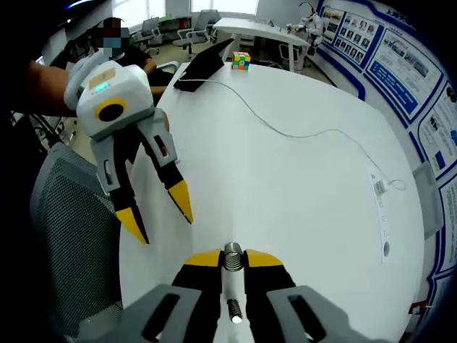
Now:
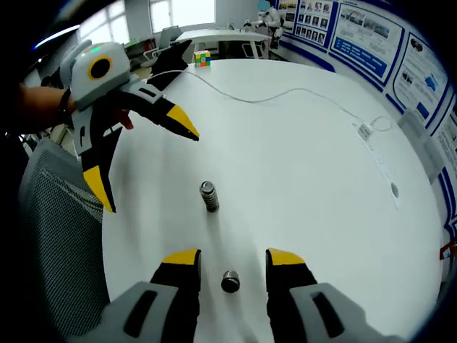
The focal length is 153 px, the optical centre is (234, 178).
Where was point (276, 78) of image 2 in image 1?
[312, 105]
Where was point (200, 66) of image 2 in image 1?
[237, 69]
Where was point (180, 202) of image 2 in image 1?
[200, 235]
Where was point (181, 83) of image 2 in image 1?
[214, 88]
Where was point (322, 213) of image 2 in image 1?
[316, 265]
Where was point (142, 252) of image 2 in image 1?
[160, 270]
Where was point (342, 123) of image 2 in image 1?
[361, 173]
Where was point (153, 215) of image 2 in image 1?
[173, 241]
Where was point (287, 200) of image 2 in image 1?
[291, 250]
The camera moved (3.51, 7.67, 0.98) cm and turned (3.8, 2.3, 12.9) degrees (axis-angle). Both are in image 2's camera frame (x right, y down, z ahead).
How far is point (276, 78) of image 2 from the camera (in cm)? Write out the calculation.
Match in image 1: (312, 105)
Lens distortion: too large to triangulate
Depth by eye: about 40.3 cm
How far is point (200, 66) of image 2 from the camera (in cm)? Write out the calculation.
Match in image 1: (237, 69)
Lens distortion: too large to triangulate
Depth by eye: about 45.1 cm
